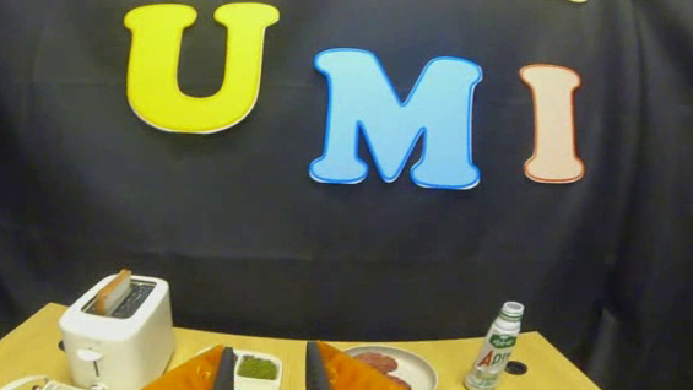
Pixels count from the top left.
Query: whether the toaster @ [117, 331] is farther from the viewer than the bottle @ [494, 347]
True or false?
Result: False.
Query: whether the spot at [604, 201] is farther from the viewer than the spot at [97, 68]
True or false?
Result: True.
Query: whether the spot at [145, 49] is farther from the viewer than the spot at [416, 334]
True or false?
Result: False.
